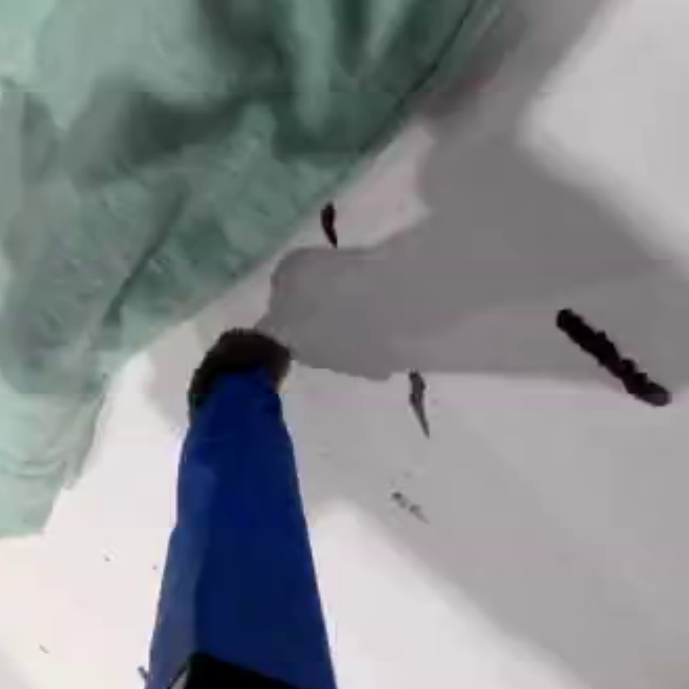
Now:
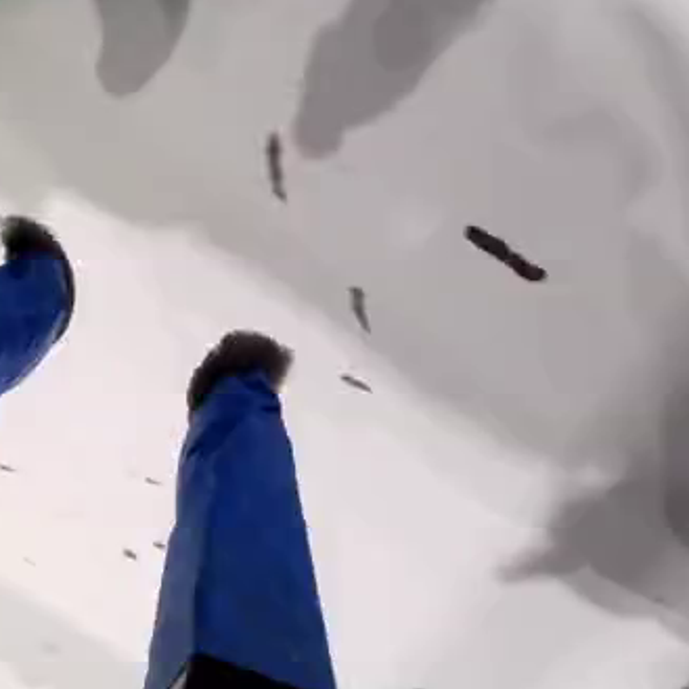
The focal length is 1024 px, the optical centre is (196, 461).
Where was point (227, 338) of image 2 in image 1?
moved
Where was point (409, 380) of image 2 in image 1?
[594, 681]
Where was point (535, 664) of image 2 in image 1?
out of view
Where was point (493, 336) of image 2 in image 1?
out of view
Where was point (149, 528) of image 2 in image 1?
out of view
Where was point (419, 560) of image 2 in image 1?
out of view
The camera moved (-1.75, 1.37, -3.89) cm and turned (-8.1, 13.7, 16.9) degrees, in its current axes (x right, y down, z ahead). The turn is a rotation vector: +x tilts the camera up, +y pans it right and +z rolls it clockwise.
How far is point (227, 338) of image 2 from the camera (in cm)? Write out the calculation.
Same point in image 1: it moved, so can't triangulate
Depth by eye ≈ 21.0 cm
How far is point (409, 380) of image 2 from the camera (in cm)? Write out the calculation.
Same point in image 1: (594, 681)
Lens distortion: small
Without the rotation = (594, 681) rotated by (8.1, -13.7, -16.9) degrees = (353, 445)
Disparity in y = 445 - 380 = 65 px
Pixels from centre = 445 - 461 = -16 px
Depth = (focal length · move down - pixels from centre · move ahead) / disparity = (1024 · 1.37 - (-16) · (-3.89)) / 65 = (1402.88 - 62.24) / 65 = 1340.64 / 65 = 20.6 cm
